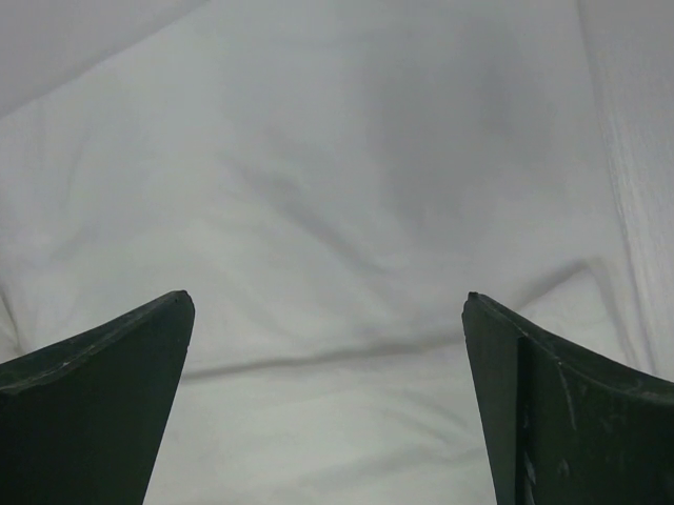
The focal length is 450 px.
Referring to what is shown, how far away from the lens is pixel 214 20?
9.84 inches

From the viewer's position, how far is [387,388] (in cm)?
27.3

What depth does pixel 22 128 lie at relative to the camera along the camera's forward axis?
12.47 inches

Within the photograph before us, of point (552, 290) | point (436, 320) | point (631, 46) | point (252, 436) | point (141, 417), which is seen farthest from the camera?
point (252, 436)

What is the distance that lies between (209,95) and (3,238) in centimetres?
22.2

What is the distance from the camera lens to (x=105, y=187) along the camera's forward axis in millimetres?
305

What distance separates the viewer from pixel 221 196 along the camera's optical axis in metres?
0.276

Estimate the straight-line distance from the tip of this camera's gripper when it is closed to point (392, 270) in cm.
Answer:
10.9

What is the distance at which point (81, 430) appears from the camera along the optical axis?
3.50 inches

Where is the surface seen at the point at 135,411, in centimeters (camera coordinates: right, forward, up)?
(-5.0, 11.1, -3.9)

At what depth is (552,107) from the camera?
0.678 feet

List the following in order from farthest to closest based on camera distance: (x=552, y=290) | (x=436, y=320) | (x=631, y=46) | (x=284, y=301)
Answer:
(x=284, y=301)
(x=436, y=320)
(x=552, y=290)
(x=631, y=46)

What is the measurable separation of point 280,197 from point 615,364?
0.675 feet

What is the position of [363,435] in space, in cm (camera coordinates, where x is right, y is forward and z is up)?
(1.7, 28.7, -11.6)

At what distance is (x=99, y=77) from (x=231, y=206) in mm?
120

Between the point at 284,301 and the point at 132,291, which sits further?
the point at 132,291

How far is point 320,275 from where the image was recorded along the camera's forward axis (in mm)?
268

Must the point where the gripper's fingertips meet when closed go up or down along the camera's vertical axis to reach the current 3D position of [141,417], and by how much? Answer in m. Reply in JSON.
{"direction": "down", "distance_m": 0.025}

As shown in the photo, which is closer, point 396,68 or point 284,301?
point 396,68

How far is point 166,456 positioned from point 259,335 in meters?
0.146

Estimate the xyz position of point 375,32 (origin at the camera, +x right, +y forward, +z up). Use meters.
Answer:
(0.019, 0.224, 0.110)

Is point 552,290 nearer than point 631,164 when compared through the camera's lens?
No

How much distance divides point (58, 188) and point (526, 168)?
1.008 feet

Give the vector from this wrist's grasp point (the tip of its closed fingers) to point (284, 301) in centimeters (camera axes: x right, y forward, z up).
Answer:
(-2.7, 13.1, -1.3)

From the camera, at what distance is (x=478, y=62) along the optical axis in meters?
0.212

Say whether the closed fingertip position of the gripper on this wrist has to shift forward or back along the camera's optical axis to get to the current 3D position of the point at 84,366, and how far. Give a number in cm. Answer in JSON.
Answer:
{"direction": "back", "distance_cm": 6.0}

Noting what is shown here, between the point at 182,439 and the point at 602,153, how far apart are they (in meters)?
0.333
